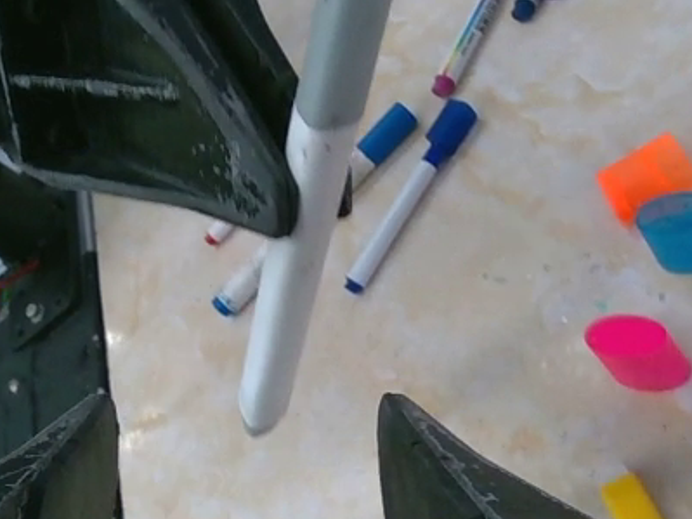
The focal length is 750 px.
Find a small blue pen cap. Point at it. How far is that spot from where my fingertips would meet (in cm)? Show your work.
Where the fingertips would meet: at (249, 411), depth ≈ 14.9 cm
Small blue pen cap: at (450, 129), depth ≈ 35.5 cm
Ahead = object depth − fingertip depth = 35.5 − 14.9 = 20.6 cm
Right of the fingertips ≈ 8.9 cm
Down from the fingertips ≈ -10.5 cm
Straight-line distance = √(ahead² + right² + down²) = √(20.6² + 8.9² + (-10.5)²) = 24.8 cm
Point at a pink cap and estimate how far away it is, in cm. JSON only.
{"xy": [633, 346], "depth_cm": 23.7}
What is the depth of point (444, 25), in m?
0.404
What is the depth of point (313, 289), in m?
0.159
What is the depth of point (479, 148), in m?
0.352
